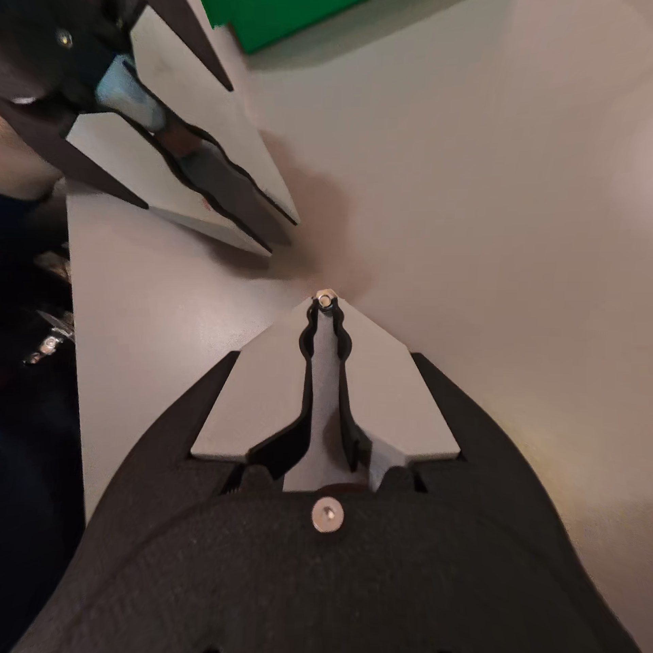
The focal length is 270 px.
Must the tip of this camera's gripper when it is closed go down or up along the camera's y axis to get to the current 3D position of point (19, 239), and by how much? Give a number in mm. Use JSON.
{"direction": "up", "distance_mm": 88}

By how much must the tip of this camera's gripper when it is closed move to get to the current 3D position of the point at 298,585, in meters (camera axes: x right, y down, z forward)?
(-0.004, 0.054, -0.111)

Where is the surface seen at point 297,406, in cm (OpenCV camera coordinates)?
(-0.8, 2.2, 7.5)

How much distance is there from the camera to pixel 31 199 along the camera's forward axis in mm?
265

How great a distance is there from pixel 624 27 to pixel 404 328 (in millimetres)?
265

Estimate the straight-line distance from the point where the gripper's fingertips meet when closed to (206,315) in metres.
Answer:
0.084

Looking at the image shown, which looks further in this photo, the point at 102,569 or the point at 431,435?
the point at 431,435

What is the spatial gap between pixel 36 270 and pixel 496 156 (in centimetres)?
53.4

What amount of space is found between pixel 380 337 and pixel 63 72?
0.562 feet

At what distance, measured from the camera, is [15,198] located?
256mm

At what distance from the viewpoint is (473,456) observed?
6.4cm

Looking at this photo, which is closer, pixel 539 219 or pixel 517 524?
pixel 517 524

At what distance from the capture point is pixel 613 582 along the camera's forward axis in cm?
11.6

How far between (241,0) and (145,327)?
10.22 inches

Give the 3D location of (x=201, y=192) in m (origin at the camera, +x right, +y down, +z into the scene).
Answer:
(-0.065, -0.069, 0.141)

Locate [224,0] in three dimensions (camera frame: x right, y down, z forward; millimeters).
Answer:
(-77, -247, 208)

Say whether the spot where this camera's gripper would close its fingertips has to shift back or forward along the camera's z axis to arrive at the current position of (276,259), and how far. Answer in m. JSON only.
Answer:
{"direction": "forward", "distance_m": 0.032}

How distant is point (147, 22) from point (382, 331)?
160 millimetres

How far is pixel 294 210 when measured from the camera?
15.2 cm

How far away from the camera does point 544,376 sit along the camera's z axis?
0.141 meters

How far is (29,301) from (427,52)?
422 mm

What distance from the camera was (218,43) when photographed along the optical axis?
0.257 m

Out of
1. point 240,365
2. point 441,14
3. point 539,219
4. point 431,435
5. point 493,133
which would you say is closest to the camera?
point 431,435

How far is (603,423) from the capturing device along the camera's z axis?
132 mm

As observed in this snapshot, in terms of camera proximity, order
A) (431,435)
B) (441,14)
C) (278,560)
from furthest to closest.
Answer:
(441,14)
(431,435)
(278,560)

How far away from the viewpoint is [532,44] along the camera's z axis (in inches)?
7.81
